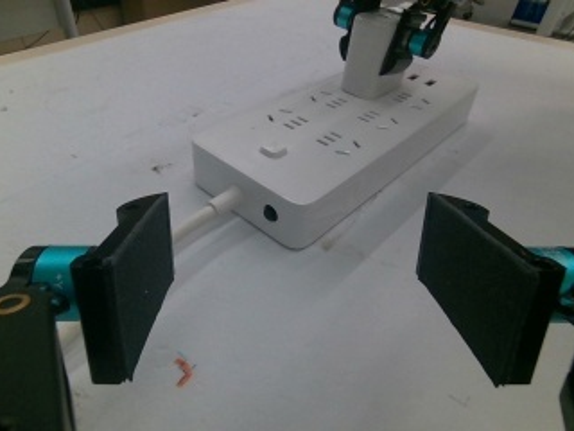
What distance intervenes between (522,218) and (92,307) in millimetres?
235

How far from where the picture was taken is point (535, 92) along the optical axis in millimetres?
377

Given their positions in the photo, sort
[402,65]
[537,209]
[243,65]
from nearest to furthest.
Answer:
[537,209] → [402,65] → [243,65]

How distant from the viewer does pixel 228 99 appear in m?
0.32

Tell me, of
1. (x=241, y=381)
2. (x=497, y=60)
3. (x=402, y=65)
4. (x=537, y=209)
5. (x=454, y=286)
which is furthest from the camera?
(x=497, y=60)

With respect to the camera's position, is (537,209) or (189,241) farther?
(537,209)

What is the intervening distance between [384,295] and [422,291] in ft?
0.06

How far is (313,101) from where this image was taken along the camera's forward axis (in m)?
0.26

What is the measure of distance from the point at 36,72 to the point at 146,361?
1.064ft

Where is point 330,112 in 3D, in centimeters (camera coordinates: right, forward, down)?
(2.8, 25.2, -6.6)

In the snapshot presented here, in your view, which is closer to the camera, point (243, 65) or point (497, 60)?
point (243, 65)

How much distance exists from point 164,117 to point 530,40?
47.8cm

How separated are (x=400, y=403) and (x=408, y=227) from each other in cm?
10.0

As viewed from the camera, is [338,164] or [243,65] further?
[243,65]

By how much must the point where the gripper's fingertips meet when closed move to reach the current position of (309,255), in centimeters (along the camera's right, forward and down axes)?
(0.9, 8.2, 1.3)

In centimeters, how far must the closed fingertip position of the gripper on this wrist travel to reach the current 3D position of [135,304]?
4.9

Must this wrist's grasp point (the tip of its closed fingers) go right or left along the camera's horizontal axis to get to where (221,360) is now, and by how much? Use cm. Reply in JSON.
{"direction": "left", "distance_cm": 2.8}

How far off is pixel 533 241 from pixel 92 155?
0.27 metres

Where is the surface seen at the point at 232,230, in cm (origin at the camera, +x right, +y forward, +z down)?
(-2.9, 20.5, 0.8)

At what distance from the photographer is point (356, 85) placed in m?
0.27

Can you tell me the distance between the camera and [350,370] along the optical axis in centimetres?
15.2

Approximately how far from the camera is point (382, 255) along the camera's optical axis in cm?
20.0

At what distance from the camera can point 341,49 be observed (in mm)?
280

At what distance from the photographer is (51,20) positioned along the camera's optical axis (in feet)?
5.26

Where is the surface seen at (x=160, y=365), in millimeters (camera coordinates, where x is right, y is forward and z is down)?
(-49, 146, 57)

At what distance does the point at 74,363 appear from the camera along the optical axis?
0.446 feet

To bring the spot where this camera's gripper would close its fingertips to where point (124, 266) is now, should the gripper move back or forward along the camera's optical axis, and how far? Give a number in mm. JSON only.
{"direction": "back", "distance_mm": 37}
